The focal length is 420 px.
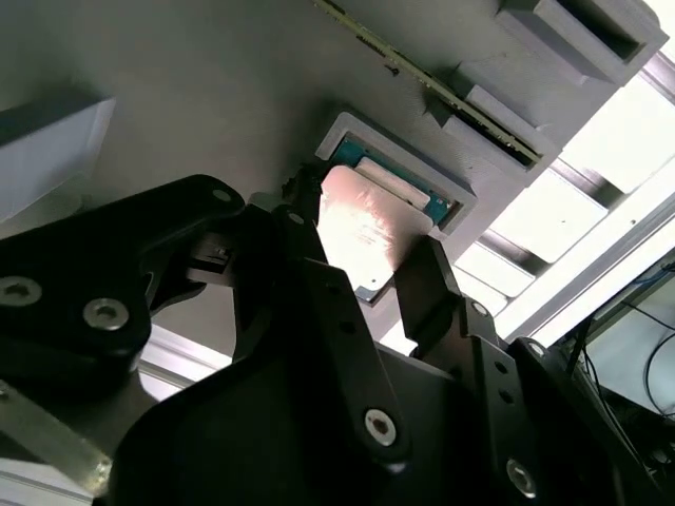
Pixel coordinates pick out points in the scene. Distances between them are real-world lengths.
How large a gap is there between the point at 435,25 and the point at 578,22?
4.0cm

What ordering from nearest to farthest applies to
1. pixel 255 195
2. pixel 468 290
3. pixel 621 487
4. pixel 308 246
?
pixel 621 487 → pixel 308 246 → pixel 255 195 → pixel 468 290

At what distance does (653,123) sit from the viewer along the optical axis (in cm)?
14.9

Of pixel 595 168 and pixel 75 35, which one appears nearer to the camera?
pixel 75 35

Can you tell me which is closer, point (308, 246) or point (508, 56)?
point (308, 246)

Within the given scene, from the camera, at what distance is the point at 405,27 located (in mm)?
129

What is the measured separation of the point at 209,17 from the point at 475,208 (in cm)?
11.3

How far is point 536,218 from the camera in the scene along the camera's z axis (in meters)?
0.170

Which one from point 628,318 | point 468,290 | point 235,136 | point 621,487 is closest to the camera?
point 621,487

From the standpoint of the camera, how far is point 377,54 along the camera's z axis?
0.438ft

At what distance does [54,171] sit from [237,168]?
5.9cm

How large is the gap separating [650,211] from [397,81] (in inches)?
4.66

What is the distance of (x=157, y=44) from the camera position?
13.4 cm

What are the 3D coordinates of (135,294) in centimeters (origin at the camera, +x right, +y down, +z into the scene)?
(-3.5, 0.8, 7.2)

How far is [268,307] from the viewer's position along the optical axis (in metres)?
0.096

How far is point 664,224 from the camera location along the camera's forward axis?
0.169 m

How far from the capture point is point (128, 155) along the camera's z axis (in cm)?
15.4

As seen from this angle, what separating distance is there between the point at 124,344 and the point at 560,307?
0.627 feet

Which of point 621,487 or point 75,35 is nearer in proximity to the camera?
point 621,487

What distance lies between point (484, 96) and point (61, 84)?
13.8 centimetres

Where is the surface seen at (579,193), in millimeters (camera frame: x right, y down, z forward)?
(96, -22, 164)

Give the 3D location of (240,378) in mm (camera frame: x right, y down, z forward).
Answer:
(-16, 22, 71)

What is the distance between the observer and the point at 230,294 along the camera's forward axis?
188 millimetres
